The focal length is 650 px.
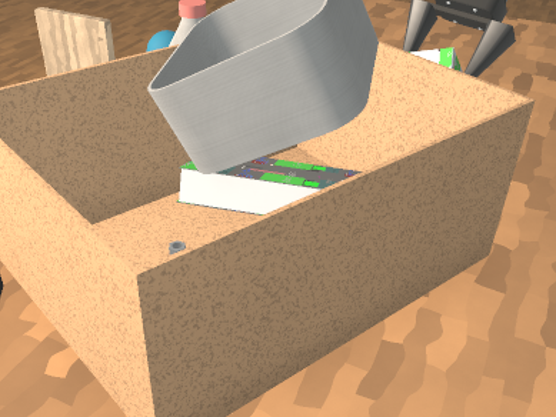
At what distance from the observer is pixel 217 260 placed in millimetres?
402

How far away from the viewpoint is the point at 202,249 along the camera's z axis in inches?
15.29

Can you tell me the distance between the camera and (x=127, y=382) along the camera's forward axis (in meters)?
0.449

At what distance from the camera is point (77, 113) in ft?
2.065

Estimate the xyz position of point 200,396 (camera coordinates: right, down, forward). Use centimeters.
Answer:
(-5.6, 13.5, 45.3)

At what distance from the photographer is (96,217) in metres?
0.695

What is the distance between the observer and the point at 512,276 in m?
0.648

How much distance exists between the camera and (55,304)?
53.3 cm

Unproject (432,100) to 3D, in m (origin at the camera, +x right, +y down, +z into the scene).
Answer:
(0.154, -0.106, 0.667)

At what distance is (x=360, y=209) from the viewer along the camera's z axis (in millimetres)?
482

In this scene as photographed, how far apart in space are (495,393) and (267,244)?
0.239 meters

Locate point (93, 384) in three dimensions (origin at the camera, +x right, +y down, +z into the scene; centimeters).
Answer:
(-15.0, 14.3, 50.9)

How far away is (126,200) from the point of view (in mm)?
712
